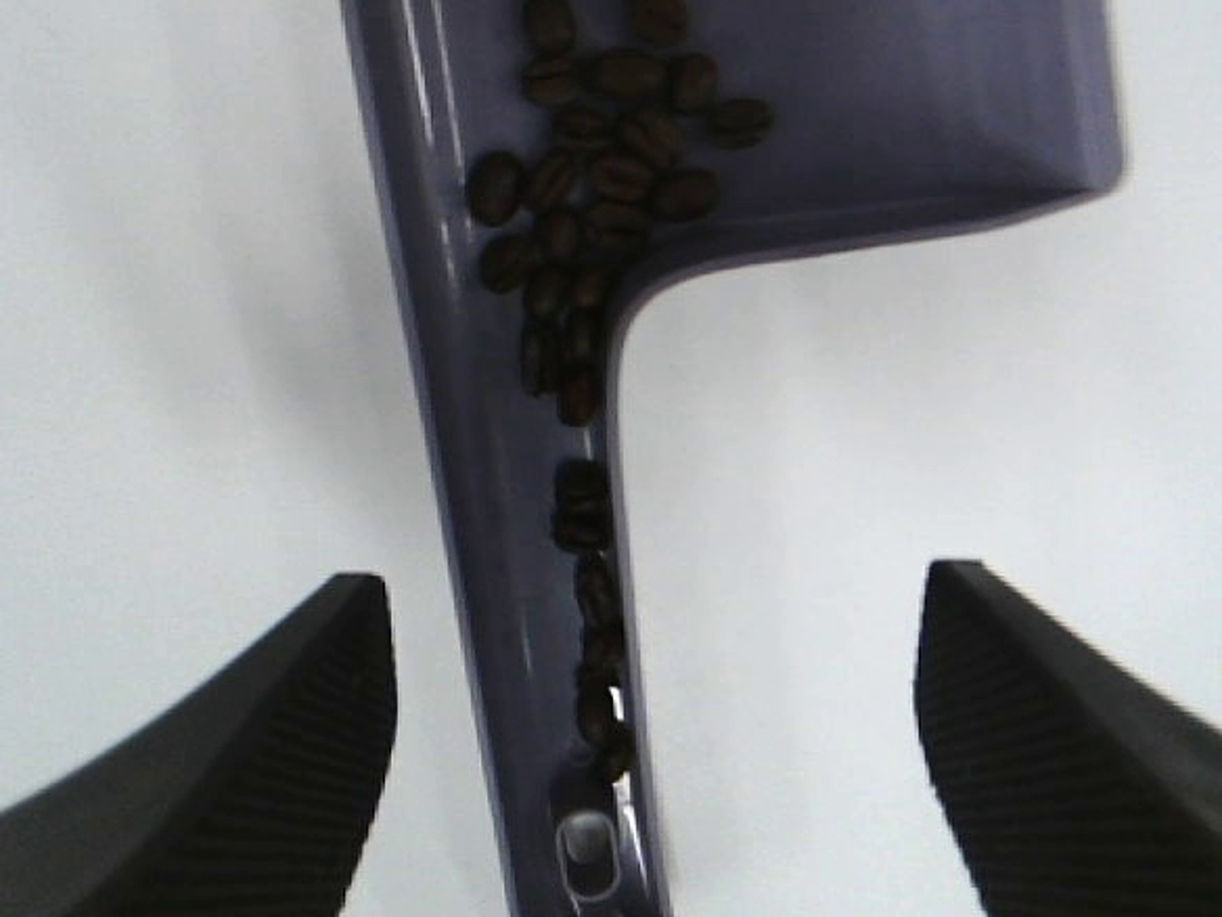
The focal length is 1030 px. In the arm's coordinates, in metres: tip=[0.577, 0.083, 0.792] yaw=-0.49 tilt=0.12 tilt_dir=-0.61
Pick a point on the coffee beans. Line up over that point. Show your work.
Coffee beans: pixel (603, 143)
Where the gripper would land: (590, 359)
Offset right in the picture ≈ 0.002 m
Offset up in the picture ≈ 0.042 m
Picture right, in the arm's axes = (cos(yaw), sin(yaw)) = (cos(-0.49), sin(-0.49)) = (0.882, -0.471)
Picture up, in the arm's axes = (-sin(yaw), cos(yaw)) = (0.471, 0.882)
Move = offset right × picture right + offset up × picture up = 0.002 × (0.882, -0.471) + 0.042 × (0.471, 0.882) = (0.022, 0.036) m
Goal = tip + move = (0.577, 0.083) + (0.022, 0.036) = (0.599, 0.119) m
Distance to move = √(0.022² + 0.036²) = 0.042 m
Lined up before moving (within 0.02 m)? 0.042 ≥ 0.02, so no
